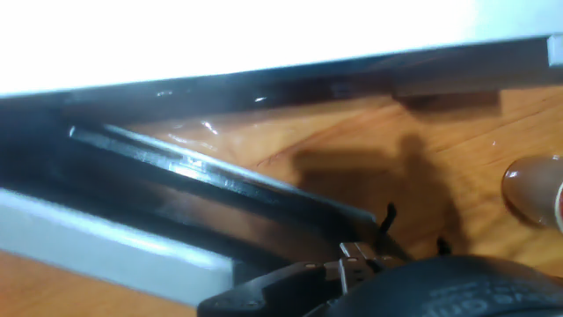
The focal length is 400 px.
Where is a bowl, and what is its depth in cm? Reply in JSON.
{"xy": [535, 190], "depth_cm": 42.3}
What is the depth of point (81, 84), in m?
0.177
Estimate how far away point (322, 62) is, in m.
0.184
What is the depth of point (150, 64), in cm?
17.8
